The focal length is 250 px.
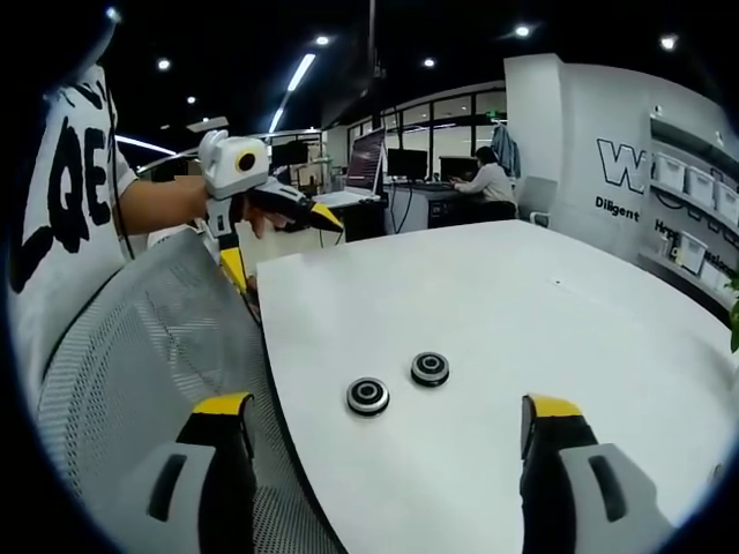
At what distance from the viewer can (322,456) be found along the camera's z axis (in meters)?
0.176

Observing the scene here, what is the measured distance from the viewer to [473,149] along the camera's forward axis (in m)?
2.997

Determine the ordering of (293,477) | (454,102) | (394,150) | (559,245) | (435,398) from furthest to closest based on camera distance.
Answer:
(454,102) > (394,150) > (559,245) > (435,398) > (293,477)

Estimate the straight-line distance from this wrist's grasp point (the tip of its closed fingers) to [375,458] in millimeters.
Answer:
106

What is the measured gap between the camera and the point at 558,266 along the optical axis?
1.829ft

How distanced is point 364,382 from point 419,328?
0.452ft

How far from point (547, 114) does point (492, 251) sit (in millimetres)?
2079

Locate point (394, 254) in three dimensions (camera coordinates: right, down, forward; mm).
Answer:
(36, -75, 620)

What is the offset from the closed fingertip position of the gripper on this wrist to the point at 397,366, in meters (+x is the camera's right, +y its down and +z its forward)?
(0.017, 0.038, 0.158)

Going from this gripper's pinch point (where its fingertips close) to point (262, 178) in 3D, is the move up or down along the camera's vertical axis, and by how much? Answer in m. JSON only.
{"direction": "up", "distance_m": 0.193}

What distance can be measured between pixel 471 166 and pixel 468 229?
2395mm

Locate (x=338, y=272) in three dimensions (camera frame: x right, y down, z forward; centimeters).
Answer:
(-8.9, -2.4, 52.4)

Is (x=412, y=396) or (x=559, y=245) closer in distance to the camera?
(x=412, y=396)

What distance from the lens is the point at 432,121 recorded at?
3.427 m

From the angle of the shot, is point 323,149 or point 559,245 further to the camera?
point 323,149

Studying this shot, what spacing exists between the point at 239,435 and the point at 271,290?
1.403 ft

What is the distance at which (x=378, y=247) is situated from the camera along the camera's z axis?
670mm

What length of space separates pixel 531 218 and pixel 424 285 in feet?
5.841

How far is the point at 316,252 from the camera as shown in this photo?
65.1cm

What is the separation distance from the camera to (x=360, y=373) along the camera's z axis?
27.4cm

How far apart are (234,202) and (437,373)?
0.314 meters

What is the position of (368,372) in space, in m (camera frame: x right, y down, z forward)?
(-0.013, 0.104, 0.276)

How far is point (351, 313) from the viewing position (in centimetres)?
38.7

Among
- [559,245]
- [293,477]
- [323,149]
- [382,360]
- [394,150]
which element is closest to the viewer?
[293,477]

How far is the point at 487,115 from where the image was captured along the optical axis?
2585 millimetres

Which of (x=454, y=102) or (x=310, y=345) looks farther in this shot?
(x=454, y=102)

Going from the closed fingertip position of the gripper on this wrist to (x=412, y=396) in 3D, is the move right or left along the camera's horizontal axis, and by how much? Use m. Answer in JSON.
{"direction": "right", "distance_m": 0.031}
